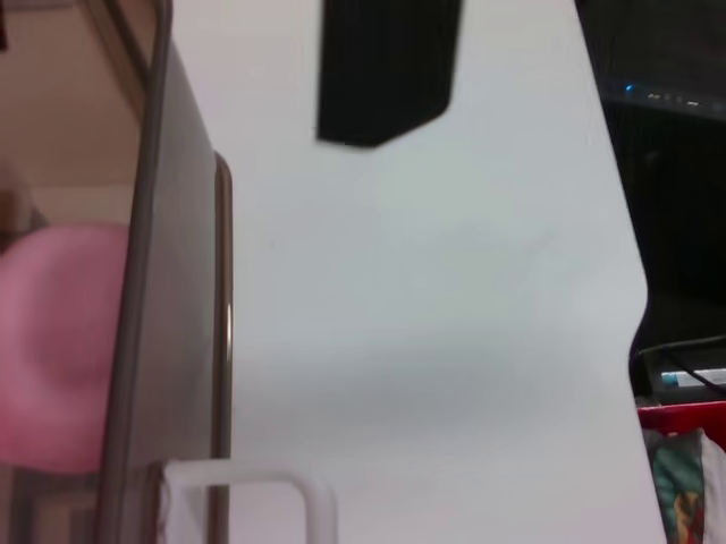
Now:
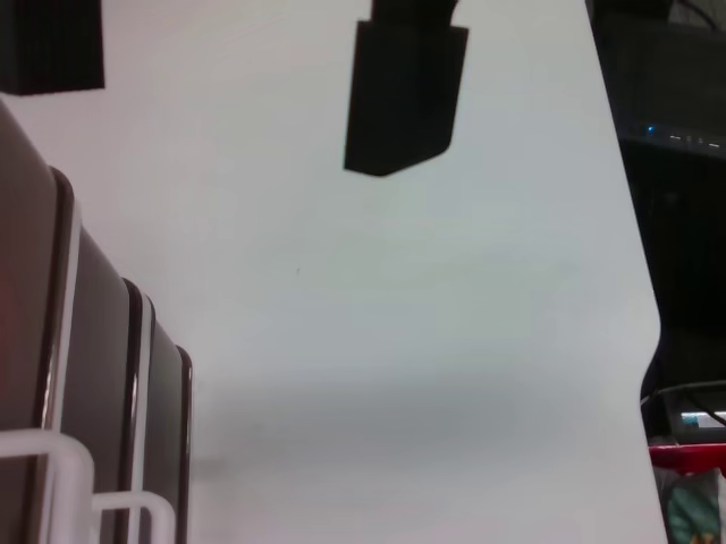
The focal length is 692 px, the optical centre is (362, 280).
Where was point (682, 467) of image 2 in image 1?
[665, 427]
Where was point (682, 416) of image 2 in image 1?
[662, 376]
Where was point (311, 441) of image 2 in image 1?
[294, 424]
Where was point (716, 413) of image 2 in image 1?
[696, 371]
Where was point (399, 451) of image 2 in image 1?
[385, 431]
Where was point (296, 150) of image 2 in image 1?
[268, 121]
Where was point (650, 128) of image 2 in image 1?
[628, 87]
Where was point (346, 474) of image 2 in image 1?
[332, 456]
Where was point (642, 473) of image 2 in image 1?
[631, 443]
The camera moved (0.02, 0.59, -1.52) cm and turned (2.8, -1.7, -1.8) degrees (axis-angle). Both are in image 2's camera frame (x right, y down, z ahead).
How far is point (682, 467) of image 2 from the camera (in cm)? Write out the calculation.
Same point in image 1: (665, 427)
Lens distortion: small
With the camera's turn undone = (665, 427) rotated by (-2.8, 1.7, 1.8) degrees = (688, 475)
Parallax in y = 475 - 467 = 8 px, too small to triangulate
Estimated depth: about 84.0 cm
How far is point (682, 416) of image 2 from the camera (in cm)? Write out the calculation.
Same point in image 1: (662, 376)
Lens distortion: small
With the camera's turn undone = (662, 376) rotated by (-2.8, 1.7, 1.8) degrees = (686, 422)
Parallax in y = 422 - 416 = 6 px, too small to triangulate
Estimated depth: about 109.4 cm
